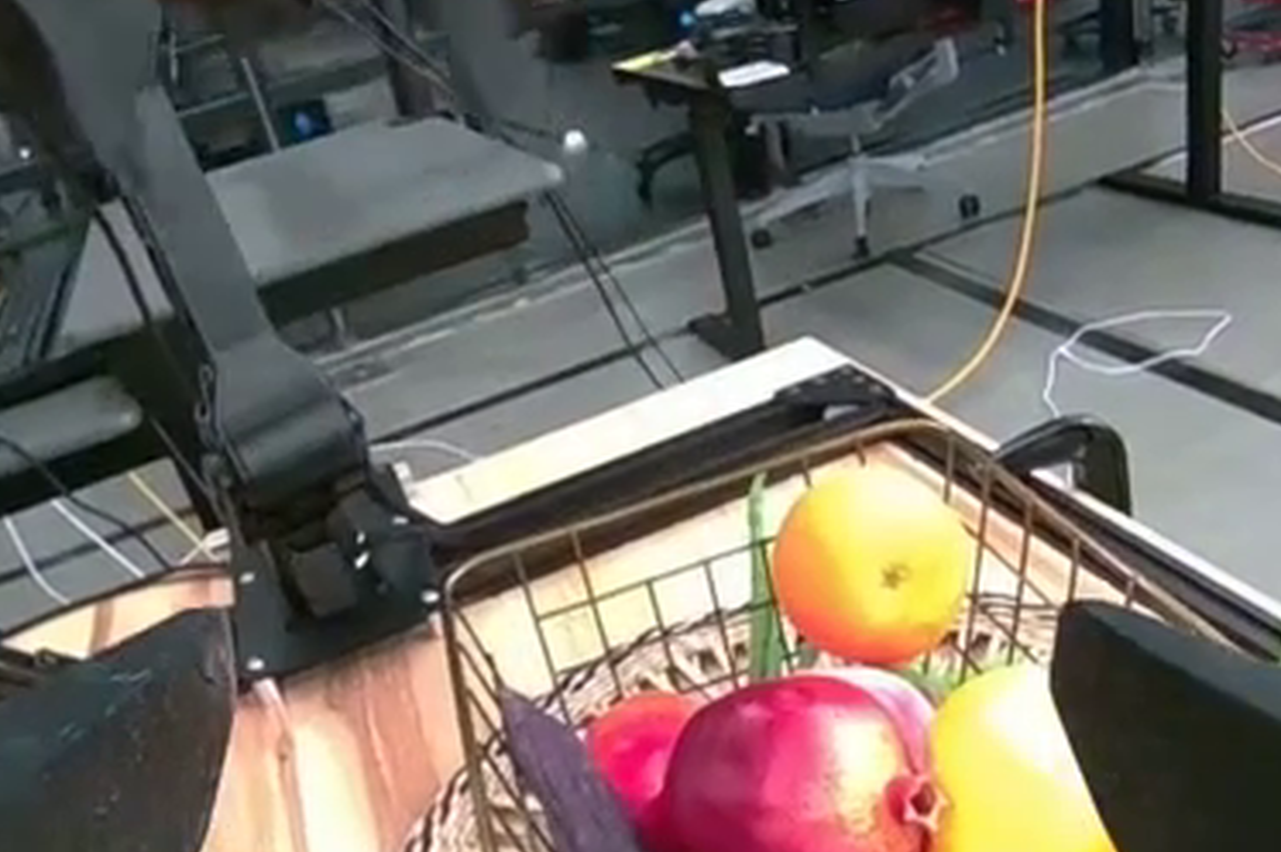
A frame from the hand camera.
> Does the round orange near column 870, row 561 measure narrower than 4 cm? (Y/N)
N
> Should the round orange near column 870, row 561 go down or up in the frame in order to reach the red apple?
down
